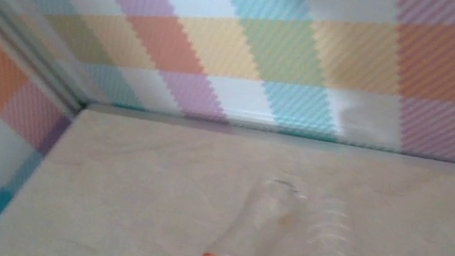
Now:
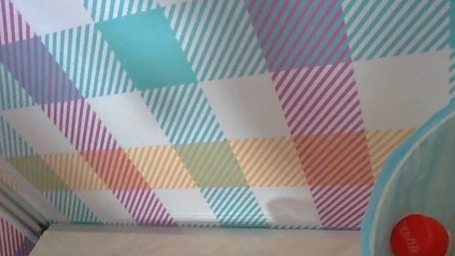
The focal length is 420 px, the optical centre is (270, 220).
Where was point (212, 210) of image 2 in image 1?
[272, 111]
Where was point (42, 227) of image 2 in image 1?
[80, 105]
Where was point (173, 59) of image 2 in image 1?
out of view
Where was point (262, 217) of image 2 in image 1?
[331, 127]
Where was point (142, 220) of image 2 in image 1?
[189, 111]
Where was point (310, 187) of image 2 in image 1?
[402, 97]
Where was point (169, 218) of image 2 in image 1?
[221, 113]
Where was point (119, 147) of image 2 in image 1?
[175, 16]
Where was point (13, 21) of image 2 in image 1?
out of view
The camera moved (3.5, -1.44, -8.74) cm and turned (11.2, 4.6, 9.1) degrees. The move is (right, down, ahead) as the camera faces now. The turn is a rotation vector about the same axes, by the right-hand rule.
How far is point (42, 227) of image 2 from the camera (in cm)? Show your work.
Same point in image 1: (80, 105)
Lens distortion: small
Corrected for the turn = (80, 105) rotated by (-11.2, -4.6, -9.1) degrees = (34, 221)
Parallax in x = 34 - 42 = -8 px, too small to triangulate
Depth by eye ~ 86.0 cm
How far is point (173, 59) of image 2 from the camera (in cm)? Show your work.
Same point in image 1: out of view, so can't triangulate
Depth by eye ~ 45.6 cm
